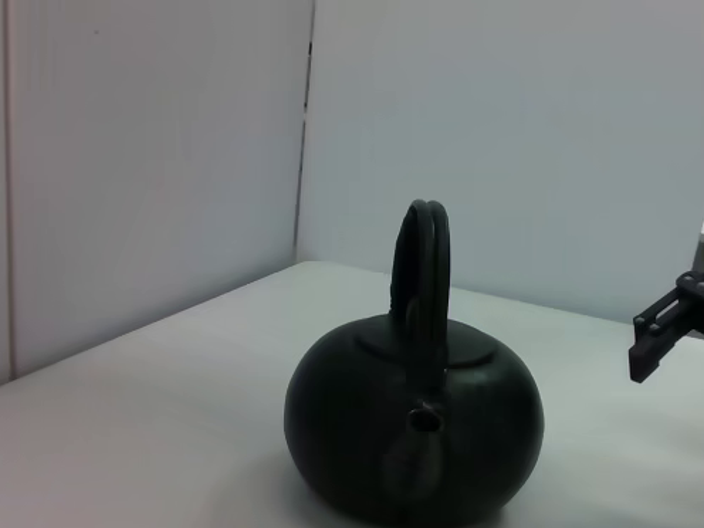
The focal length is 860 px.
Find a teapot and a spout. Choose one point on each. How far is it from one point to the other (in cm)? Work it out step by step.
Teapot: pixel (415, 422), depth: about 38.3 cm
Spout: pixel (415, 460), depth: about 38.5 cm
Difference across the image: about 1.7 cm
Depth difference = 38.5 - 38.3 = 0.2 cm
Total distance = sqrt(difference across the image^2 + depth difference^2) = sqrt(1.7^2 + 0.2^2) = 1.7 cm
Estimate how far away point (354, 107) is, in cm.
84.8
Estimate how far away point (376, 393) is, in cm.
39.6
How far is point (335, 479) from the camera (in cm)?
40.7
